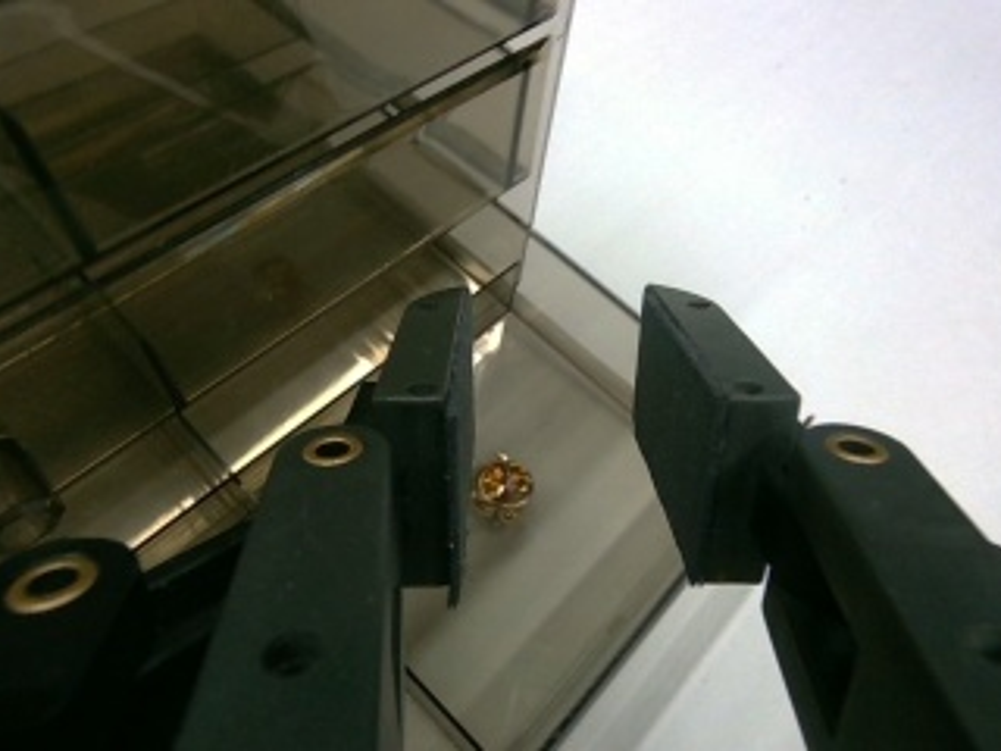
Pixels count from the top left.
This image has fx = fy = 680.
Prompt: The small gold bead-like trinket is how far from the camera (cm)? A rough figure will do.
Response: Approximately 13 cm

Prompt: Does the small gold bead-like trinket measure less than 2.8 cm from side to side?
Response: Yes

